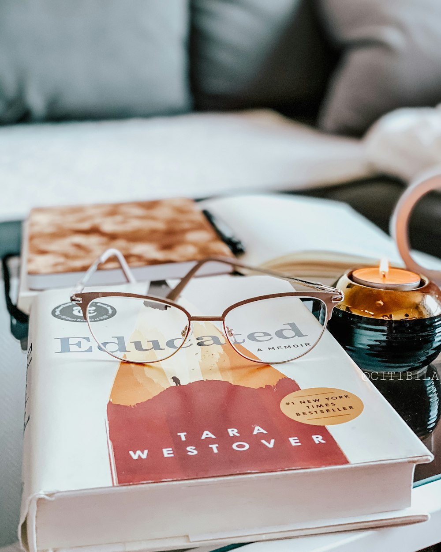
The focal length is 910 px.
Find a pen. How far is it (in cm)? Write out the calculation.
Position in the image: (225, 233)
Edge pixels: (204, 209), (242, 253)
Apparent span = sqrt((242 - 204)**2 + (253 - 209)**2) = 58 px
Actual span ~ 4.2 cm
Distance = focal length * actual span / apparent span = 910 * 4.2 / 58 = 65.9 cm
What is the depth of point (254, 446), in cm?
39.3
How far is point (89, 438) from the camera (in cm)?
39.5
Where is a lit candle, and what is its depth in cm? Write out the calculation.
Position in the image: (386, 277)
Edge pixels: (352, 274), (420, 281)
Apparent span = sqrt((420 - 352)**2 + (281 - 274)**2) = 68 px
Actual span ~ 3.7 cm
Distance = focal length * actual span / apparent span = 910 * 3.7 / 68 = 49.5 cm
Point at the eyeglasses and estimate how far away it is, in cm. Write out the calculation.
Position in the image: (174, 322)
Edge pixels: (84, 315), (326, 319)
Apparent span = sqrt((326 - 84)**2 + (319 - 315)**2) = 242 px
Actual span ~ 12.7 cm
Distance = focal length * actual span / apparent span = 910 * 12.7 / 242 = 47.8 cm
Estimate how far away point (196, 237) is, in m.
0.64
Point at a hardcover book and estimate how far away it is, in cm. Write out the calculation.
Position in the image: (124, 231)
Edge pixels: (23, 247), (215, 234)
Apparent span = sqrt((215 - 23)**2 + (247 - 234)**2) = 192 px
Actual span ~ 13.5 cm
Distance = focal length * actual span / apparent span = 910 * 13.5 / 192 = 64.0 cm
